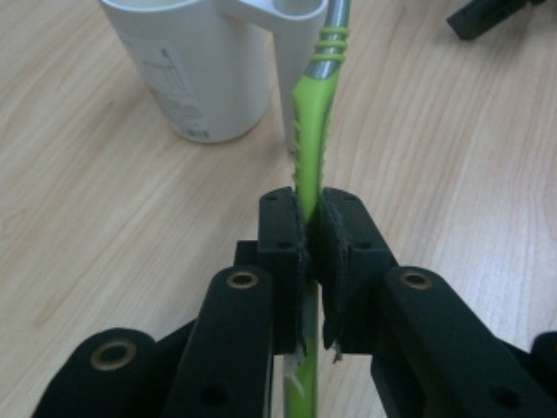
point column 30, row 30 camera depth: 302 millimeters
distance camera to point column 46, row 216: 223 millimeters
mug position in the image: column 194, row 65
